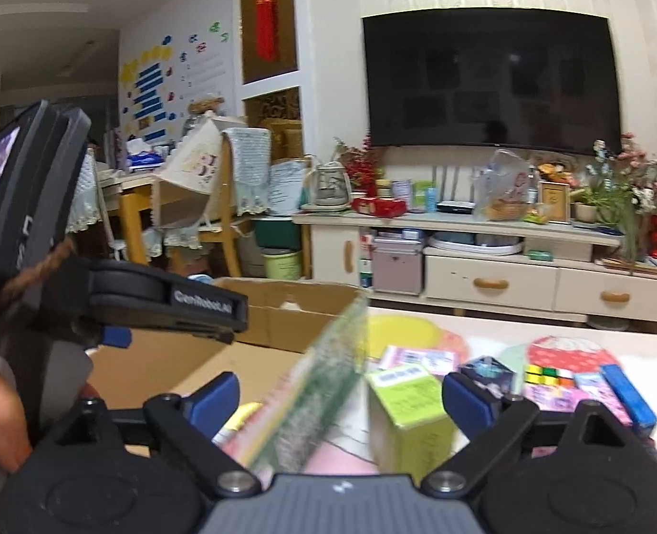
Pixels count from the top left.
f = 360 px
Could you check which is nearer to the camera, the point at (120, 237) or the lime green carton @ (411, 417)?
The lime green carton @ (411, 417).
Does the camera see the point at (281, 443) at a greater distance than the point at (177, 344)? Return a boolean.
False
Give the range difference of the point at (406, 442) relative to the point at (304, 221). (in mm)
Approximately -1332 millimeters.
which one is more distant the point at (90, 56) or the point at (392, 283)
The point at (90, 56).
